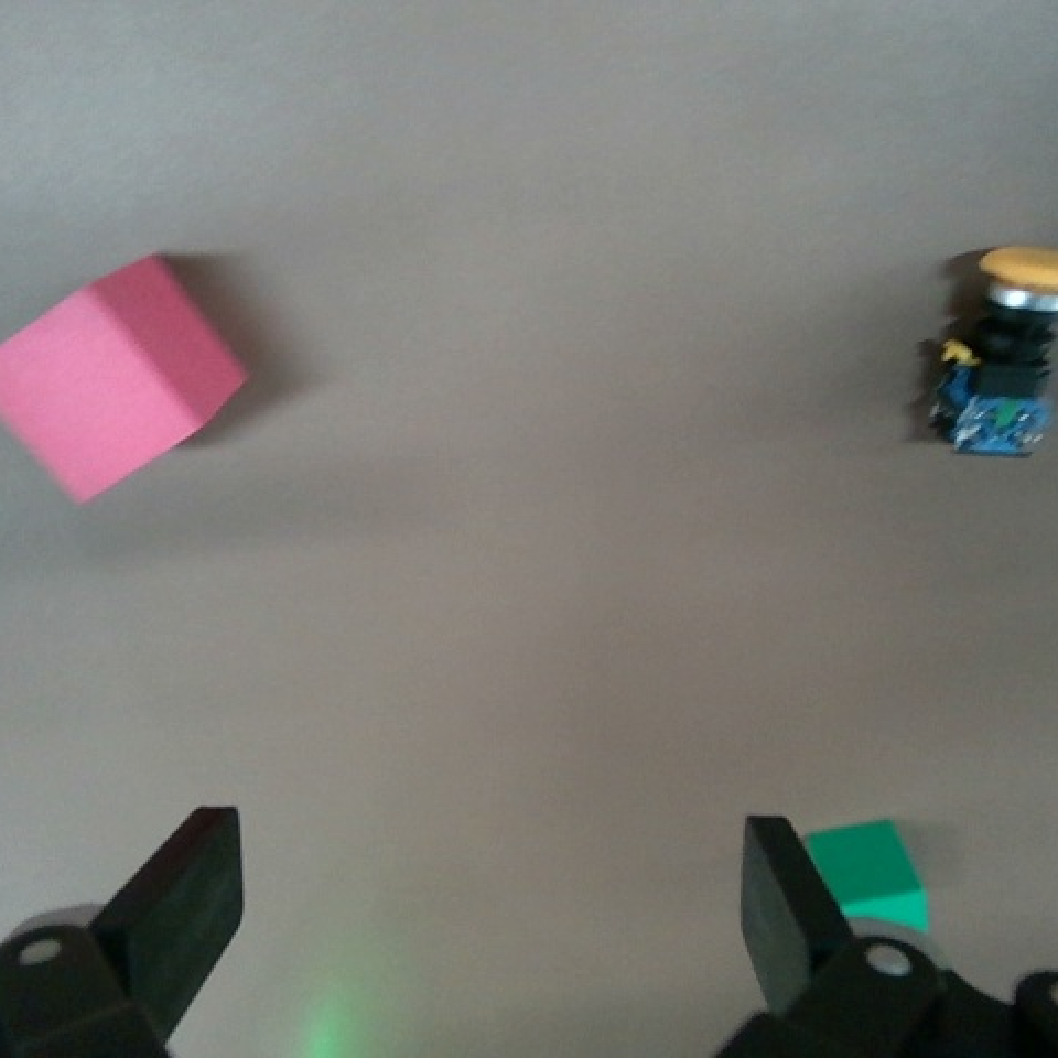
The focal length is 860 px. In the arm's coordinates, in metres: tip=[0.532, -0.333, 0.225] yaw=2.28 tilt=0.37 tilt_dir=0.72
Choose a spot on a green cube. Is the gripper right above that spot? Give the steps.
Green cube: pixel (865, 865)
Spot straight below the gripper: (517, 445)
Offset right in the picture ≈ 0.183 m
Offset up in the picture ≈ -0.241 m
Picture right, in the arm's axes = (cos(yaw), sin(yaw)) = (cos(2.28), sin(2.28)) = (-0.651, 0.759)
Picture up, in the arm's axes = (-sin(yaw), cos(yaw)) = (-0.759, -0.651)
Move = offset right * picture right + offset up * picture up = 0.183 * (-0.651, 0.759) + (-0.241) * (-0.759, -0.651) = (0.064, 0.296) m
Goal = tip + move = (0.532, -0.333) + (0.064, 0.296) = (0.596, -0.037) m
Distance to move = sqrt(0.064^2 + 0.296^2) = 0.303 m
Lined up (within 0.02 m)? 0.303 >= 0.02, so no
